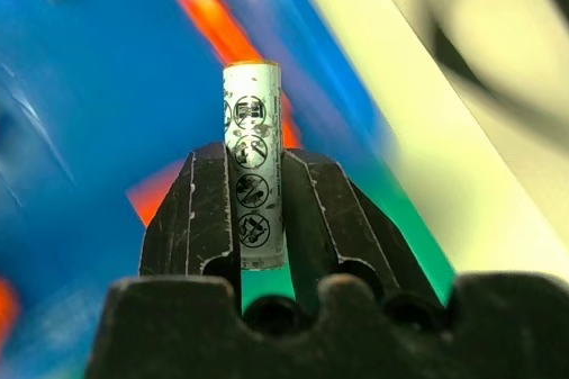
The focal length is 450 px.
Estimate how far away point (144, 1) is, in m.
0.204
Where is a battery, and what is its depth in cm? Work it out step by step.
Pixel: (252, 82)
Opposite edges: (251, 61), (258, 269)
Size in the image = √((258 − 251)² + (269 − 61)²) = 208 px
Actual size ≈ 4.8 cm
Distance from the camera = focal length × actual size ÷ size in the image = 450 × 4.8 ÷ 208 = 10.4 cm
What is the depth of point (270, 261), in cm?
10.0
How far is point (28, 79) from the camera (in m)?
0.192
